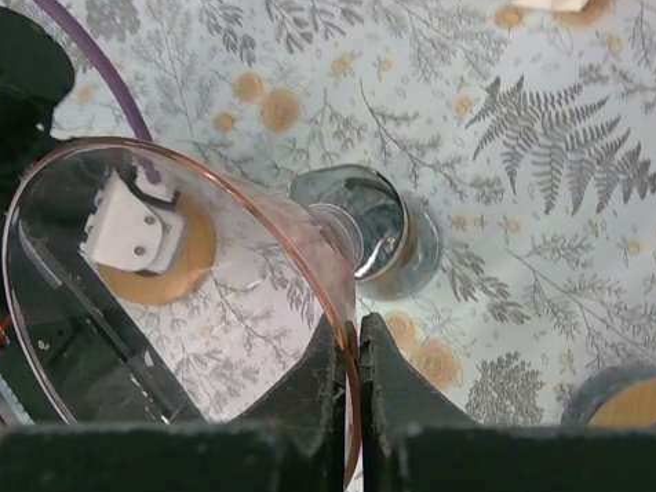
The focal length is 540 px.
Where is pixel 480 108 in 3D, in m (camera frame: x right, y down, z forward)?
(0.125, -0.112, 0.436)

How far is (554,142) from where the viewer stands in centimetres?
41.4

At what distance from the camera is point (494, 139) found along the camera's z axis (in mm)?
429

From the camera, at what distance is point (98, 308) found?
185 millimetres

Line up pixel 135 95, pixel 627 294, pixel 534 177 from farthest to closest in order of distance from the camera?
pixel 135 95, pixel 534 177, pixel 627 294

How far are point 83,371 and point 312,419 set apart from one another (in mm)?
126

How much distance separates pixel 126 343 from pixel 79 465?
16.4 cm

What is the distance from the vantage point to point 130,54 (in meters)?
0.56

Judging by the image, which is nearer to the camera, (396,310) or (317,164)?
(396,310)

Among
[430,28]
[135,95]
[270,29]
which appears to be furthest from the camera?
[135,95]

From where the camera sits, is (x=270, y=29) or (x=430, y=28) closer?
(x=430, y=28)

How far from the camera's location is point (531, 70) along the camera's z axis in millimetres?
427

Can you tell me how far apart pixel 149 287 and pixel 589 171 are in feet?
1.13

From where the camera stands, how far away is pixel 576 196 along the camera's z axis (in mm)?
404

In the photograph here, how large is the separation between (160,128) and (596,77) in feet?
1.28

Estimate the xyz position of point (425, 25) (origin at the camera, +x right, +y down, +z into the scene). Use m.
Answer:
(0.083, -0.188, 0.461)

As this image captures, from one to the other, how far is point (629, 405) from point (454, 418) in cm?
25.9

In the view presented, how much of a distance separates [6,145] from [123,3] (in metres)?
0.31

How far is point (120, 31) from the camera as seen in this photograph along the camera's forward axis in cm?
56.3

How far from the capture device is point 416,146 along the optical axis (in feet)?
1.47

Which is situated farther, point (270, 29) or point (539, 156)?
point (270, 29)

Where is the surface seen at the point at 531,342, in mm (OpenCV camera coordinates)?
(156, 74, 401)

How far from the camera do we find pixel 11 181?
13.63 inches
